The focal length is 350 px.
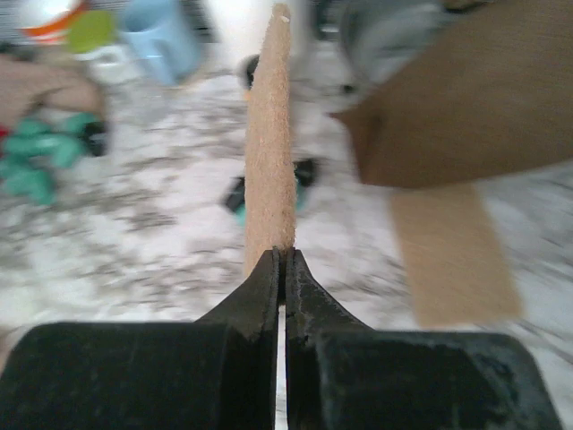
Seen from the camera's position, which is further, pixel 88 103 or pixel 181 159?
pixel 88 103

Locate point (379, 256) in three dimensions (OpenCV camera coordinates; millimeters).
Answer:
(99, 43, 382)

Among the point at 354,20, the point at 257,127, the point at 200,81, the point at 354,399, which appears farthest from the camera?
the point at 200,81

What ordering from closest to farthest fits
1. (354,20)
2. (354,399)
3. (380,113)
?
(354,399) < (380,113) < (354,20)

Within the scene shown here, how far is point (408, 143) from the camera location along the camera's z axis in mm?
369

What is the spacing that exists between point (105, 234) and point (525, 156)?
0.493 metres

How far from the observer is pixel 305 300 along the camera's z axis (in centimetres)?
9.0

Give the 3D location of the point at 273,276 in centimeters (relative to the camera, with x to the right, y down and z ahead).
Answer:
(-0.5, 1.8, 10.9)

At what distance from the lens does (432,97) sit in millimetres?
339

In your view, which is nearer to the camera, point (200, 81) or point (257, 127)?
point (257, 127)

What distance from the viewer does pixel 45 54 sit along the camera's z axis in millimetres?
562

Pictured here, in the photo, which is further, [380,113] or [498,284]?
[380,113]

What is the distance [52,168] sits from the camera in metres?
0.520

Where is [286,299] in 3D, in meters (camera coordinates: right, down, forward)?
(0.000, 0.022, 0.092)

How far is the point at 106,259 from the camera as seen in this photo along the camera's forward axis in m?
0.441

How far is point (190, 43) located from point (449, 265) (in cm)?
46.3

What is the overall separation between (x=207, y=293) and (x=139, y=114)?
311mm

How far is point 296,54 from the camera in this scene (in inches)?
18.95

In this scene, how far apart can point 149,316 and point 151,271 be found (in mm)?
53

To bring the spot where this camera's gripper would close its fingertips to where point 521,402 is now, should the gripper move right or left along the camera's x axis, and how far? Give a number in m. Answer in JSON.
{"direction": "right", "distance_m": 0.025}

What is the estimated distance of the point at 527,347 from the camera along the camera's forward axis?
1.056ft

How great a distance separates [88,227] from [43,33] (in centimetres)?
34.2

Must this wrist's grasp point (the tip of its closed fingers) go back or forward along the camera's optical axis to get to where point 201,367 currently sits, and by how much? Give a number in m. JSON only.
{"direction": "back", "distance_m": 0.116}

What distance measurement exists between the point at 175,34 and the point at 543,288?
0.542 meters

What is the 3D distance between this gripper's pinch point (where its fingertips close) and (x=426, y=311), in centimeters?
25.1

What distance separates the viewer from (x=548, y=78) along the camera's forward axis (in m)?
0.298

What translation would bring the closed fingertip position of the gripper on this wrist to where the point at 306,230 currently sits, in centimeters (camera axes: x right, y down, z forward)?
(2.7, -0.2, 26.0)
